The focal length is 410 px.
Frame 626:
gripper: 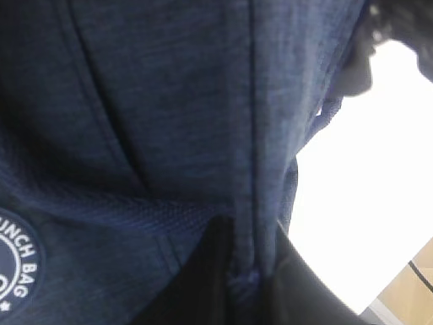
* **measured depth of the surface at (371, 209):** 15 in
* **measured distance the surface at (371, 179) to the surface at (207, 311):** 13 in
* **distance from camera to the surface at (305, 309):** 3 in
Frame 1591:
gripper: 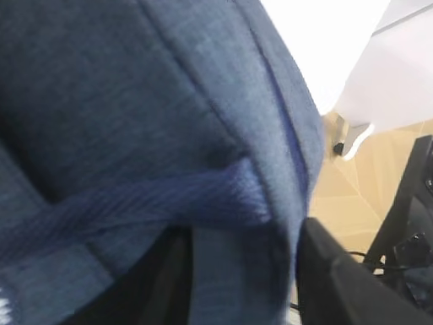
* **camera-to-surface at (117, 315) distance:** 3 in
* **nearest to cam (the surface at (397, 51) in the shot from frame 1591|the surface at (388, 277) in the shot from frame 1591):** the surface at (388, 277) in the shot from frame 1591
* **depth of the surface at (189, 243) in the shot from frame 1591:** 5 in
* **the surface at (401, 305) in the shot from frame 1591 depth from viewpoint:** 3 in
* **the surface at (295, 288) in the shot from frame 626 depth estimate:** 3 in
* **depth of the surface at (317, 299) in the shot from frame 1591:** 4 in
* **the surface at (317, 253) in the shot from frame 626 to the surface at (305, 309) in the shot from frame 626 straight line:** 13 in
